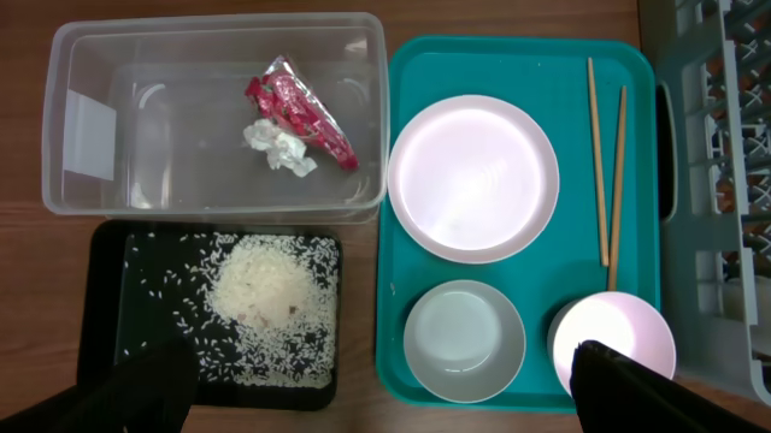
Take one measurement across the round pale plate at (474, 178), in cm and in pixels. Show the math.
Physical size: about 18.5 cm
Edge pixels: (474, 95), (474, 264)
Apparent size = 264 - 95 = 169 px
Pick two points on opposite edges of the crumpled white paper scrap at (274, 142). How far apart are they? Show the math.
Physical size: about 7.6 cm
Edge pixels: (255, 121), (305, 175)
Apparent size = sqrt((305 - 255)^2 + (175 - 121)^2) = 74 px
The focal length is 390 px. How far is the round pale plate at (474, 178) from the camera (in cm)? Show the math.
Distance from the camera = focal length * physical size / apparent size = 390 * 18.5 / 169 = 42.7 cm
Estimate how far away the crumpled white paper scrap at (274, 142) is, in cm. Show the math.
Distance from the camera = focal length * physical size / apparent size = 390 * 7.6 / 74 = 40.1 cm
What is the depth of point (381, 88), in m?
0.35
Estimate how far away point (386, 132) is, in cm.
34.6
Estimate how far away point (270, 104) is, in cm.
39.5
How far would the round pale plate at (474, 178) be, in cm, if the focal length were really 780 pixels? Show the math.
Distance from the camera = focal length * physical size / apparent size = 780 * 18.5 / 169 = 85.4 cm
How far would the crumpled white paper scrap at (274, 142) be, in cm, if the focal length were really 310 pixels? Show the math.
Distance from the camera = focal length * physical size / apparent size = 310 * 7.6 / 74 = 31.8 cm
